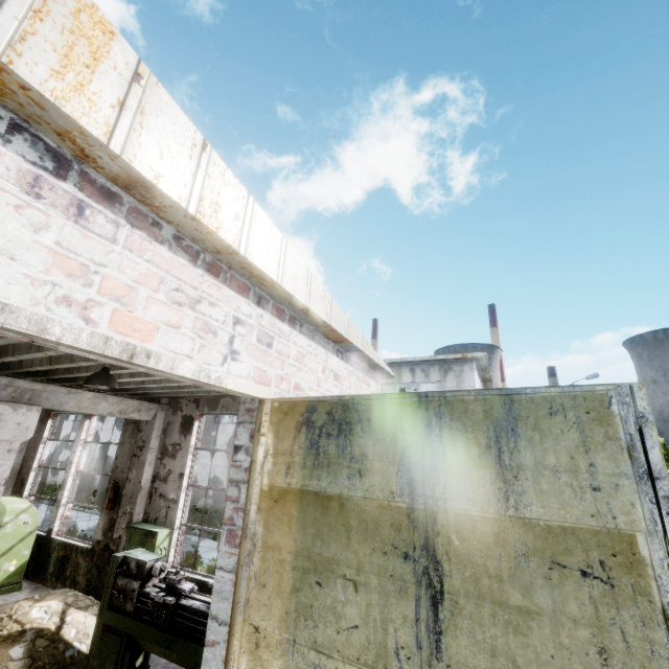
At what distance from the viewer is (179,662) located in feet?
15.8

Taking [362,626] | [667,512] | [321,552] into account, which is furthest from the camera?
[321,552]

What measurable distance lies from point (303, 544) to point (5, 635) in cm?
672

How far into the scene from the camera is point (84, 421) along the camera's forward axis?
9664 mm

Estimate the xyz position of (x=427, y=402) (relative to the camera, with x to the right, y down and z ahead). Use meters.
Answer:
(0.66, 0.49, 2.38)

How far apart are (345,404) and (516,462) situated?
49.0 inches

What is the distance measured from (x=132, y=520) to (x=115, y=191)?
7.89 meters

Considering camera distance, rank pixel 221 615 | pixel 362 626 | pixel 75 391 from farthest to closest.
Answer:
pixel 75 391 > pixel 221 615 > pixel 362 626

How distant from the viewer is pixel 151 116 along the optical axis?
2.07 metres

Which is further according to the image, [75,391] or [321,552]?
[75,391]

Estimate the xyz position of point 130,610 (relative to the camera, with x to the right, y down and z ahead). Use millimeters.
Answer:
(-3258, 4407, 5332)

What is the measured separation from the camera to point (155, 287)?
2262 millimetres

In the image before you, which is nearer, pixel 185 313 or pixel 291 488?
pixel 185 313

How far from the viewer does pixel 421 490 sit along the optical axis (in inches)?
87.3

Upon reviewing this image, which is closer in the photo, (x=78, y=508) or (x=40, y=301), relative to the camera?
(x=40, y=301)

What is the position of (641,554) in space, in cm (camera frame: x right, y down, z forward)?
(149, 107, 163)

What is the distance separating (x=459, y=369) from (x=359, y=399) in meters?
13.9

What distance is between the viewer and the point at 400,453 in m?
2.36

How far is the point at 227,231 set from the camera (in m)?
2.60

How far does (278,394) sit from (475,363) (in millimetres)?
14934

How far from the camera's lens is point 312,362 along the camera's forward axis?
13.5 ft

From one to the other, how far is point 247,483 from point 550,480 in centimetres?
235

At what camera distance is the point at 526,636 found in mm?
1742
